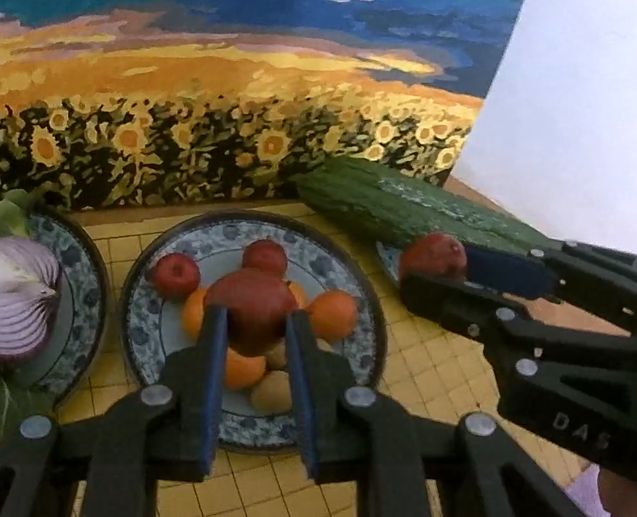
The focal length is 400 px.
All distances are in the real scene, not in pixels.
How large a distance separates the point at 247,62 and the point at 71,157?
142 millimetres

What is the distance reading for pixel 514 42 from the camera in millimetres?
329

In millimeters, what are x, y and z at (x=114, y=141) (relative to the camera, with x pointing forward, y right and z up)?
(239, -141, 80)

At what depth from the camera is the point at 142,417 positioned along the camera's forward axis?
0.070 meters

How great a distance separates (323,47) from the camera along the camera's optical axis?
249 millimetres

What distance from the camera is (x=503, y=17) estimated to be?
11.03 inches

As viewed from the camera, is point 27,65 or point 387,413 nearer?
point 387,413

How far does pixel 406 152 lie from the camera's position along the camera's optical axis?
366mm

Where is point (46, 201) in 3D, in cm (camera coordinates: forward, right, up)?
(24.6, -20.6, 4.0)

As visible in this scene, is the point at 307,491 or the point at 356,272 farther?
the point at 356,272

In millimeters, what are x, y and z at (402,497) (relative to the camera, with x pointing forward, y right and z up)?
(57, 16, -40)

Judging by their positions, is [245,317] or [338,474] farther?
[245,317]

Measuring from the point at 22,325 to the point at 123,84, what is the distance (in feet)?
0.528

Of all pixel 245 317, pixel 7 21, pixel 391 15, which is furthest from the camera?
pixel 391 15

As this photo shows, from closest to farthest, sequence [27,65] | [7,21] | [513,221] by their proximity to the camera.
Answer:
[7,21] < [27,65] < [513,221]

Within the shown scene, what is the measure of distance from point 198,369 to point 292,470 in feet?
0.533

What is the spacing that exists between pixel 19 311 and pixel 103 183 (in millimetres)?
131

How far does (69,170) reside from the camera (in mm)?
238

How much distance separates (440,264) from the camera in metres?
0.161

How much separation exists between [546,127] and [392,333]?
11.57 inches

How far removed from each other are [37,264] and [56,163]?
8.5 cm

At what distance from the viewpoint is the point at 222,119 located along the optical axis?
0.863ft

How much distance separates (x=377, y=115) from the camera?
31.7cm
